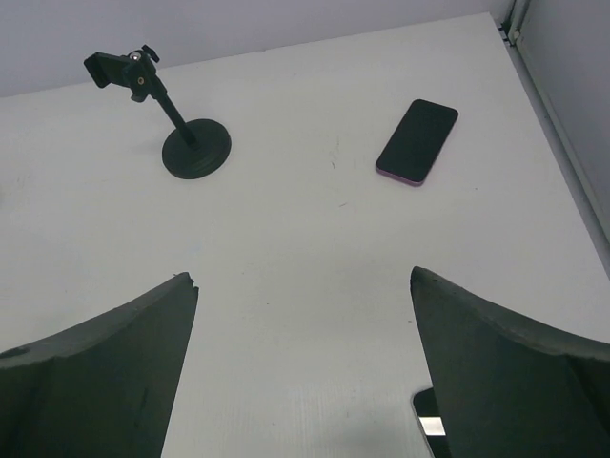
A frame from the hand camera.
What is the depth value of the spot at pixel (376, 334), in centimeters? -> 41.5 centimeters
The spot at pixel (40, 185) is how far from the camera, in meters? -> 0.607 meters
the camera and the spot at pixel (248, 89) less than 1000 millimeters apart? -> yes
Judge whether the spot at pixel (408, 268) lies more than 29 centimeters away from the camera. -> yes
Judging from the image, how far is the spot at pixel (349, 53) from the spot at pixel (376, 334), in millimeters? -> 470 millimeters
